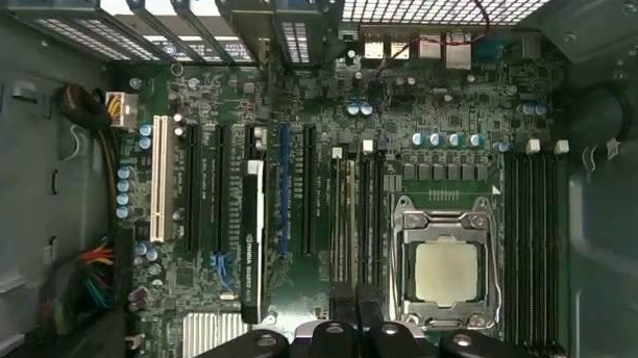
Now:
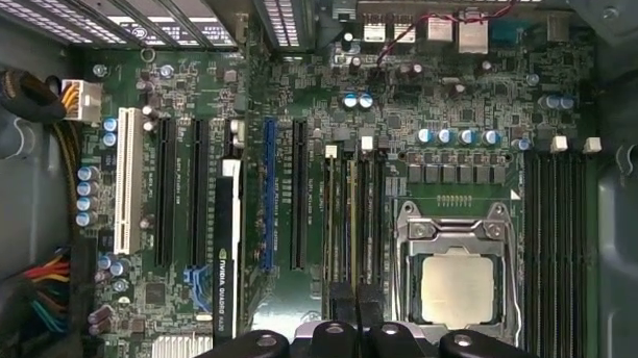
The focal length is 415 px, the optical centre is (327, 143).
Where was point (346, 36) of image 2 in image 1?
[349, 53]
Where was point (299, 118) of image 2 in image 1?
[309, 124]
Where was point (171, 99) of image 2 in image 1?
[197, 108]
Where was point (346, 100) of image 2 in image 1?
[349, 108]
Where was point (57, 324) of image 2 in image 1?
[104, 300]
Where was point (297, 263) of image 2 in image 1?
[308, 250]
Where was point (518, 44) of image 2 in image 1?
[499, 59]
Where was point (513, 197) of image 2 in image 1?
[494, 192]
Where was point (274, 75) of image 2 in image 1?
[287, 87]
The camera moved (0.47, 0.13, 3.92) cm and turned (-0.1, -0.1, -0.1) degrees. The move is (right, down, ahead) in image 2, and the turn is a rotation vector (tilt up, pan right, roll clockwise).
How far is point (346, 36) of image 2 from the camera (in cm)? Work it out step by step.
Same point in image 1: (349, 53)
Lens distortion: small
Without the rotation = (349, 53) rotated by (0.1, 0.1, 0.1) degrees = (350, 52)
Shift in y = 52 − 36 = 16 px
Pixels from centre = 52 − 143 = -91 px
Depth = (focal length × move down − pixels from centre × move ahead) / shift = (415 × 0.13 − (-91) × 3.92) / 16 = (53.95 − (-356.72)) / 16 = 410.67 / 16 = 25.7 cm
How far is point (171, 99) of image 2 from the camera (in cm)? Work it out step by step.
Same point in image 1: (197, 108)
Lens distortion: small
Without the rotation = (197, 108) rotated by (0.1, 0.1, 0.1) degrees = (198, 107)
Shift in x = 198 − 171 = 27 px
Pixels from centre = 198 − 327 = -129 px
Depth = (focal length × move right − pixels from centre × move ahead) / shift = (415 × 0.47 − (-129) × 3.92) / 27 = (195.05 − (-505.68)) / 27 = 700.73 / 27 = 26.0 cm
